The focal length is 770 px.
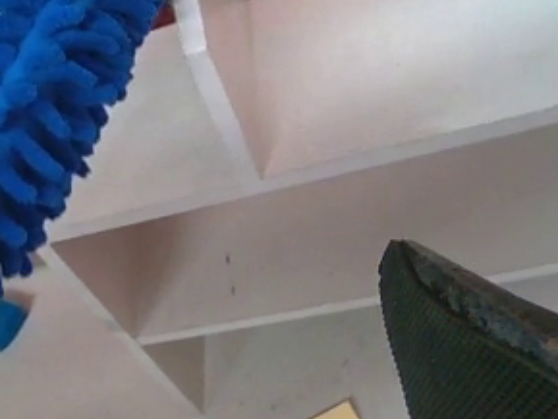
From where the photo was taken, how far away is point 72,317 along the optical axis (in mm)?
690

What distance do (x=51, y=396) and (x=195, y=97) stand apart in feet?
1.125

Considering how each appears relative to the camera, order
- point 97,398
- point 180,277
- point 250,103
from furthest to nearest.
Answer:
point 97,398, point 180,277, point 250,103

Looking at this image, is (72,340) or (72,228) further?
(72,340)

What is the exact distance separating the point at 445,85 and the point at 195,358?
0.319m

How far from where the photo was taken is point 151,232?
1.812 ft

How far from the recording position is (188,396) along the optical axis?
1.889 ft

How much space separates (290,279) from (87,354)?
25.3 cm

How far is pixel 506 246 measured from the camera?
1.534 ft

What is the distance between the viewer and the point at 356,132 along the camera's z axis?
380mm

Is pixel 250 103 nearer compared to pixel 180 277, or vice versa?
pixel 250 103

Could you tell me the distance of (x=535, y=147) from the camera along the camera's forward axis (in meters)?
0.500

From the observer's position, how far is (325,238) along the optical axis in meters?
0.505

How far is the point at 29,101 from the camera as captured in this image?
239 mm

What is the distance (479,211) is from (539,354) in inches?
15.62

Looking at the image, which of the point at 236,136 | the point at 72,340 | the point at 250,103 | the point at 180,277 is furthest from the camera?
the point at 72,340

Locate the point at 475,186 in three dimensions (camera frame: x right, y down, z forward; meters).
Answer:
(0.119, -0.015, 0.496)

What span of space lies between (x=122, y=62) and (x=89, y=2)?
24mm

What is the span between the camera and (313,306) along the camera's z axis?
48.0 cm

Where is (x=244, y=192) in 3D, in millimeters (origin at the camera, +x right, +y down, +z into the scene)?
(-18, -9, 389)

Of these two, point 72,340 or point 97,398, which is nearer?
point 97,398

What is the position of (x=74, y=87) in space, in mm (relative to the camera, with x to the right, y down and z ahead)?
(-69, -41, 251)

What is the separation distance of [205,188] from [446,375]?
0.273 m
